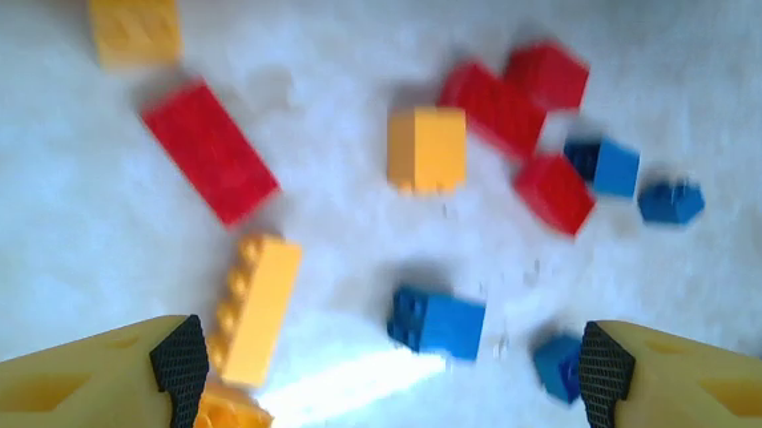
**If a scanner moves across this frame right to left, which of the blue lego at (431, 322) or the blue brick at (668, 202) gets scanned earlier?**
the blue brick

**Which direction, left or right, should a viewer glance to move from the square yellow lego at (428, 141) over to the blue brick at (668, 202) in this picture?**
right

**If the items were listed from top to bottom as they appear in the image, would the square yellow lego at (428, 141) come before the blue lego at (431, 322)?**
yes

